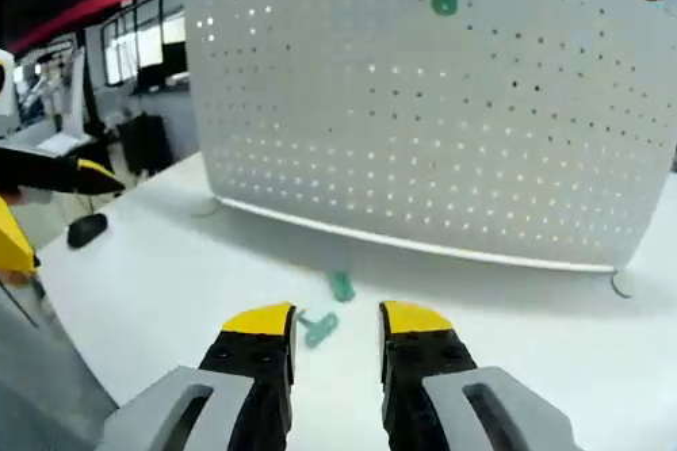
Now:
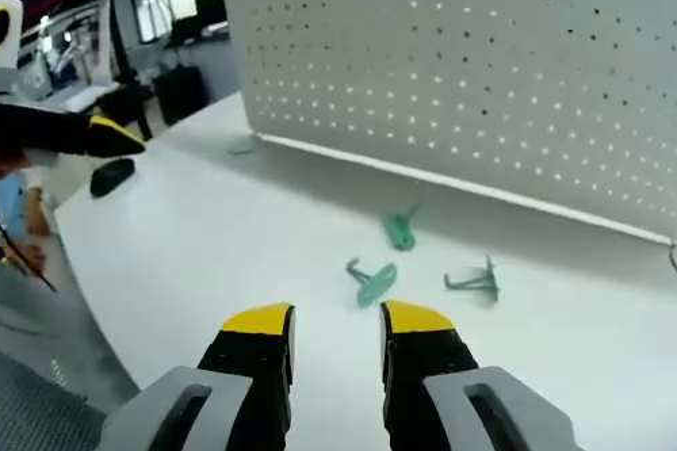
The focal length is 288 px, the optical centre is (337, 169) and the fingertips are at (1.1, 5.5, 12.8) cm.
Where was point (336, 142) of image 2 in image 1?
[287, 207]
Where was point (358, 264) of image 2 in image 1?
[305, 314]
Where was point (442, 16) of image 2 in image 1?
[381, 93]
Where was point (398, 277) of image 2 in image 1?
[340, 324]
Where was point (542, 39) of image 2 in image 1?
[470, 111]
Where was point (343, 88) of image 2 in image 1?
[292, 160]
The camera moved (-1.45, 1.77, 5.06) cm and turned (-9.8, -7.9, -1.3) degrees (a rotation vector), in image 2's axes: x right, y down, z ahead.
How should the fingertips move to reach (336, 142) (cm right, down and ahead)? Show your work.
Same point in image 1: (287, 207)
Lens distortion: small
With the camera's turn undone = (287, 207) rotated by (9.8, 7.9, 1.3) degrees = (327, 157)
Shift in y = 157 − 142 = 15 px
Pixels from centre = 157 − 169 = -12 px
Depth = (focal length × move down − pixels from centre × move ahead) ÷ shift = (288 × 1.77 − (-12) × 5.06) ÷ 15 = (509.76 − (-60.72)) ÷ 15 = 570.48 ÷ 15 = 38.0 cm
Right of the camera = (x − centre x) × depth ÷ focal length = (336 − 337) × 38.0 ÷ 288 = -0.1 cm
Down from the camera = (y − centre y) × depth ÷ focal length = (142 − 169) × 38.0 ÷ 288 = -3.6 cm
Offset = (right, down, depth) − fingertips = (-0.1, -3.6, 38.0) − (1.1, 5.5, 12.8) = (-1.2, -9.1, 25.2) cm
Between the fingers? no
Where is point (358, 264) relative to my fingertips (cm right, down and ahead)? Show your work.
Same point in image 1: (305, 314)
Lens distortion: too large to triangulate
Depth by eye ≈ 24.7 cm
Right of the camera ≈ 1.9 cm
Down from the camera ≈ 8.5 cm
Offset = (right, down, depth) − fingertips = (1.9, 8.5, 24.7) − (1.1, 5.5, 12.8) = (0.8, 3.0, 11.9) cm
Between the fingers? no
